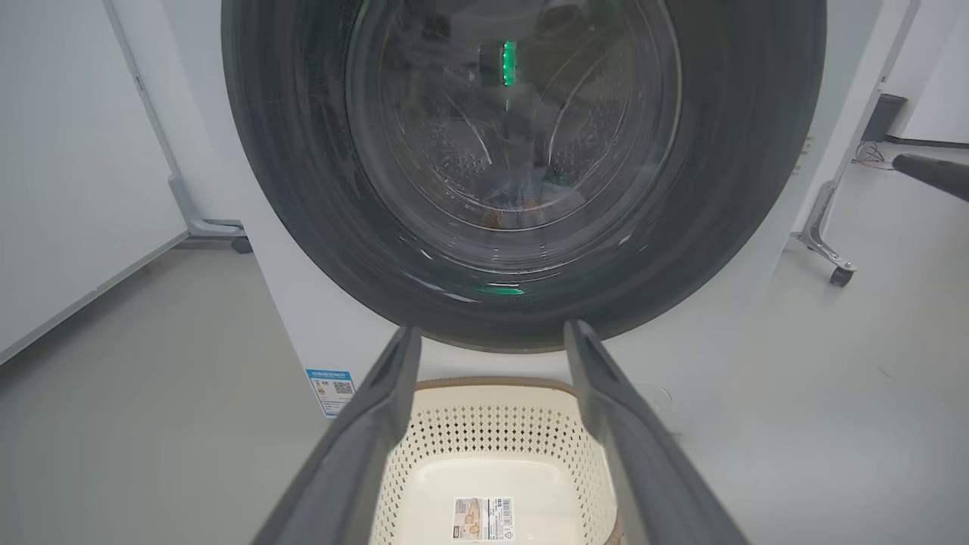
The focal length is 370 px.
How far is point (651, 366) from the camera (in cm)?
48.6
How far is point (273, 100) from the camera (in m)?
0.303
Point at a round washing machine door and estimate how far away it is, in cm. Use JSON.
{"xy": [303, 190], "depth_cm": 33.7}
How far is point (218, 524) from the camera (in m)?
0.429
